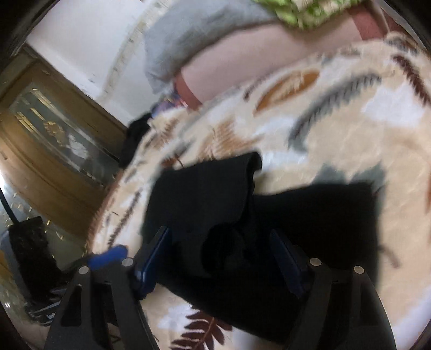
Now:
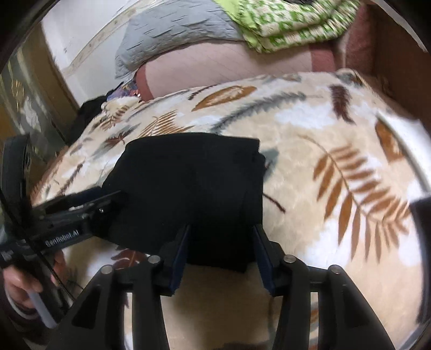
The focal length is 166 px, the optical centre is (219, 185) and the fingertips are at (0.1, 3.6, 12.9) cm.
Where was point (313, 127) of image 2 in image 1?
[410, 125]
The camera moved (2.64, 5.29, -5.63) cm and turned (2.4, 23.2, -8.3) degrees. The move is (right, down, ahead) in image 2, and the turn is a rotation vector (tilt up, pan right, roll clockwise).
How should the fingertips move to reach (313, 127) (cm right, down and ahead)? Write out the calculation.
Same point in image 1: (410, 125)
Lens distortion: large, but it mostly cancels out here
Without the rotation = (410, 125) rotated by (-2.4, -23.2, 8.3) degrees = (302, 164)
Shift in y = 164 - 127 = 37 px
Pixels from centre = 164 - 185 = -21 px
Depth = (focal length * move down - pixels from centre * move ahead) / shift = (166 * 5.29 - (-21) * (-5.63)) / 37 = (878.14 - 118.23) / 37 = 759.91 / 37 = 20.5 cm
Right of the camera: about 13.7 cm
Down from the camera: about -8.6 cm
From the fingertips = (right, down, depth) - fingertips = (13.7, -8.6, 20.5) - (0.1, 3.6, 12.9) = (13.6, -12.2, 7.6) cm
Between the fingers? no
